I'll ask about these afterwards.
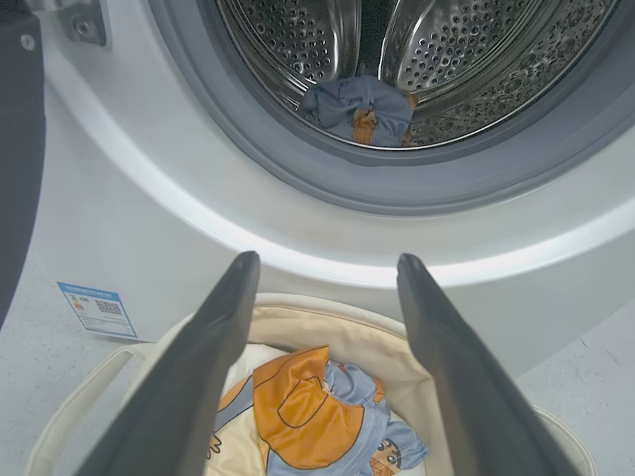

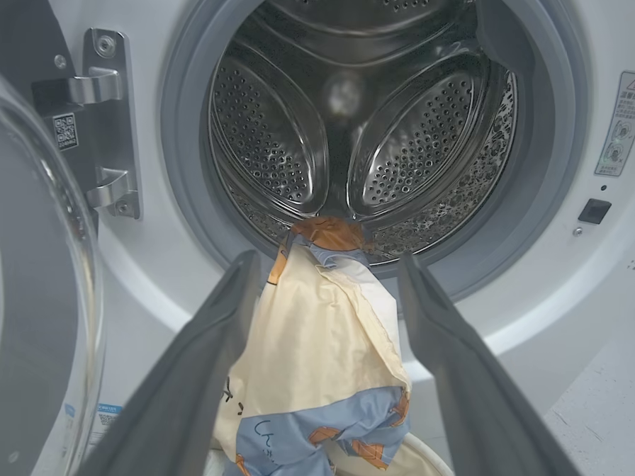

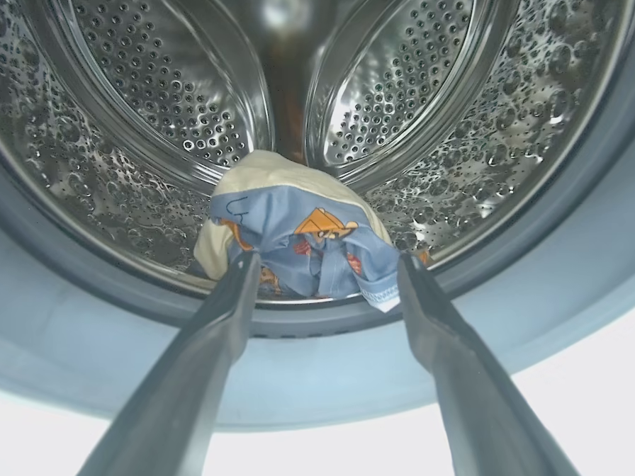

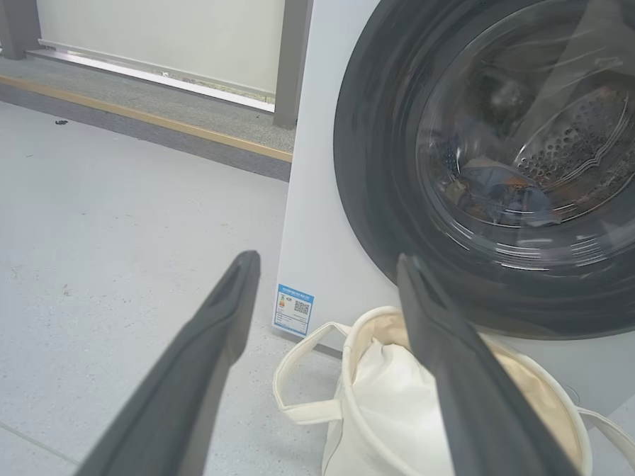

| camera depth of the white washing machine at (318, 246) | 547 mm |
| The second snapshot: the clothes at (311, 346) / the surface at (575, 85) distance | 305 mm |
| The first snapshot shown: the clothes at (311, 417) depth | 325 mm |
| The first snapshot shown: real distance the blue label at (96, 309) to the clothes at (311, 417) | 296 mm |
